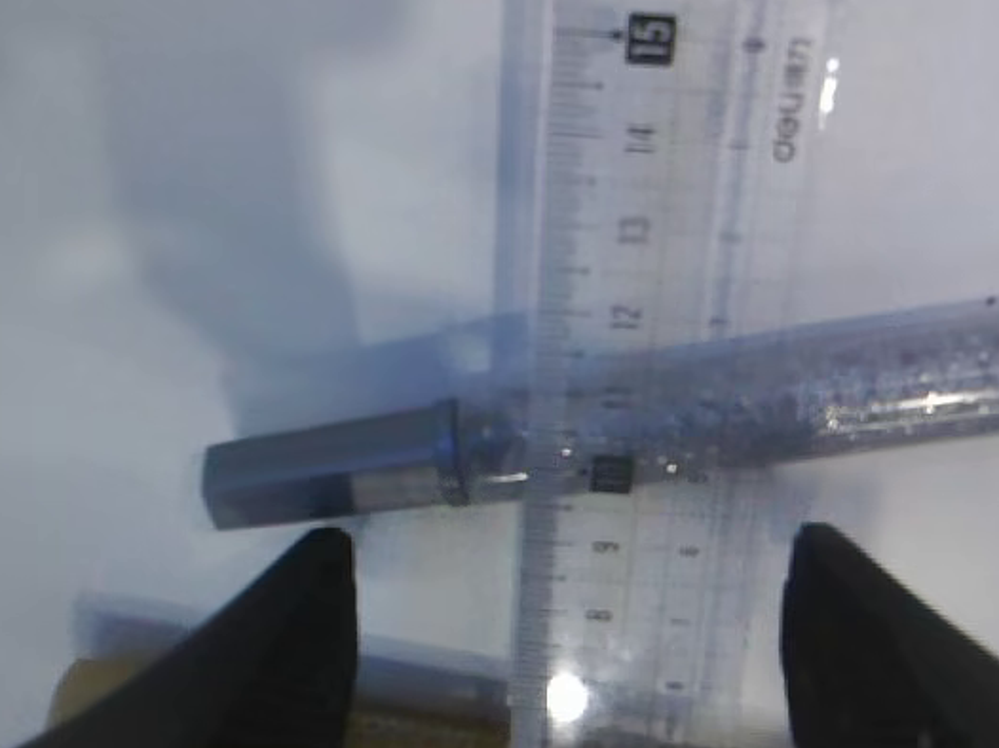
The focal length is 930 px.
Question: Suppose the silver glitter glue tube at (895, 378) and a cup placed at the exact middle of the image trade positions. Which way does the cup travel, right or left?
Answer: right

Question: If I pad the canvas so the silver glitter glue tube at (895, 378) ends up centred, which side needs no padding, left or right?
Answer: left

